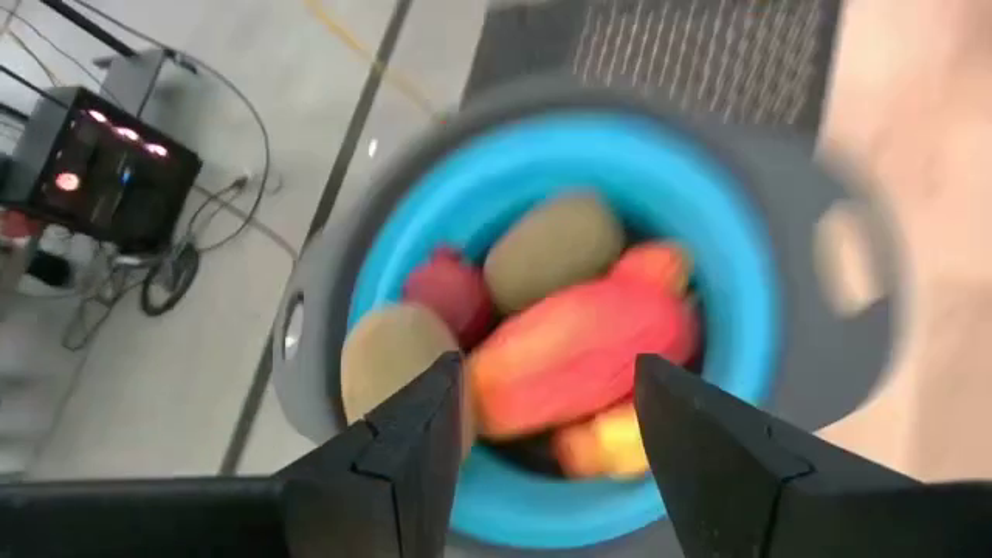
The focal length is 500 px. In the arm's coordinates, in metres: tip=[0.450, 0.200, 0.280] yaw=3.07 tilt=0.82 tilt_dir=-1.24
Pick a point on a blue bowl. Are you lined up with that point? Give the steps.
Blue bowl: pixel (775, 295)
Going straight down, the gripper lands at: (626, 423)
Offset right in the image ≈ 0.058 m
Offset up in the image ≈ 0.035 m
Image right, in the arm's axes = (cos(yaw), sin(yaw)) = (cos(3.07), sin(3.07)) = (-0.997, 0.072)
Image up, in the arm's axes = (-sin(yaw), cos(yaw)) = (-0.072, -0.997)
Move = offset right × image right + offset up × image up = 0.058 × (-0.997, 0.072) + 0.035 × (-0.072, -0.997) = (-0.060, -0.031) m
Goal = tip + move = (0.450, 0.200) + (-0.060, -0.031) = (0.390, 0.169) m
Distance to move = √((-0.060)² + (-0.031)²) = 0.068 m
Lined up (within 0.02 m)? 0.068 ≥ 0.02, so no
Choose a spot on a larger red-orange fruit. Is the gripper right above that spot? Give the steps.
Larger red-orange fruit: pixel (582, 349)
Going straight down, the gripper lands at: (626, 423)
Offset right in the image ≈ -0.012 m
Offset up in the image ≈ 0.026 m
Image right, in the arm's axes = (cos(yaw), sin(yaw)) = (cos(3.07), sin(3.07)) = (-0.997, 0.072)
Image up, in the arm's axes = (-sin(yaw), cos(yaw)) = (-0.072, -0.997)
Move = offset right × image right + offset up × image up = -0.012 × (-0.997, 0.072) + 0.026 × (-0.072, -0.997) = (0.010, -0.027) m
Goal = tip + move = (0.450, 0.200) + (0.010, -0.027) = (0.460, 0.173) m
Distance to move = √(0.010² + (-0.027)²) = 0.029 m
Lined up (within 0.02 m)? 0.029 ≥ 0.02, so no
